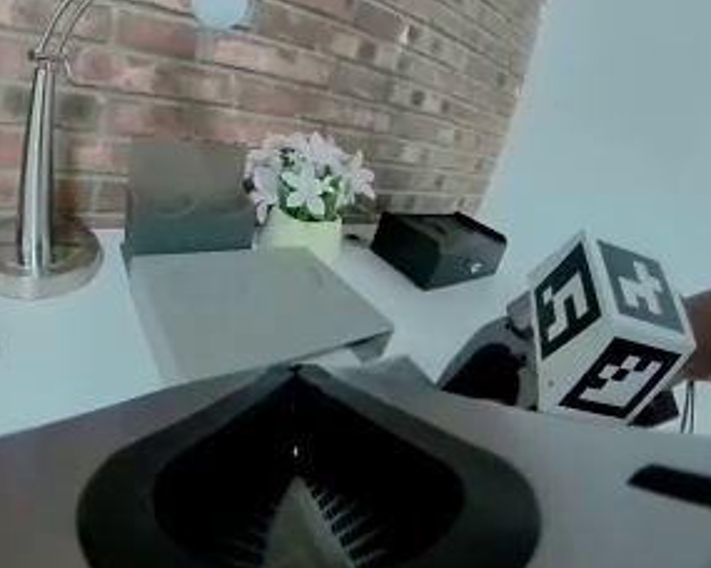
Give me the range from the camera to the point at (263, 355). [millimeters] 327 millimeters
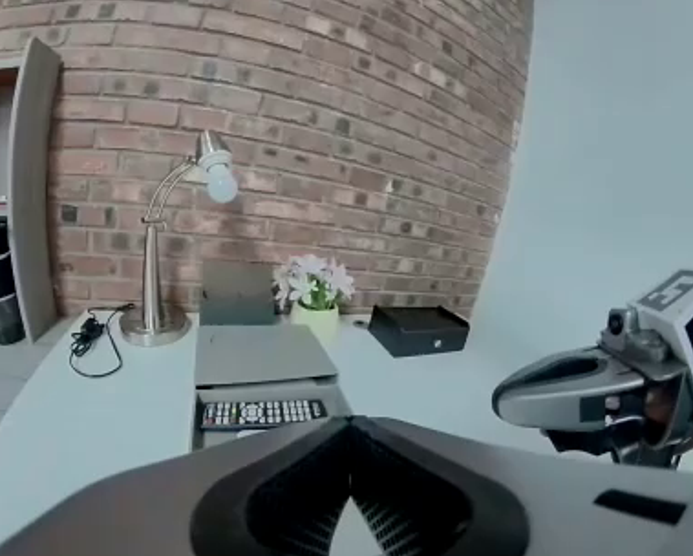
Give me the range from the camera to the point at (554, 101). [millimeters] 772 millimeters
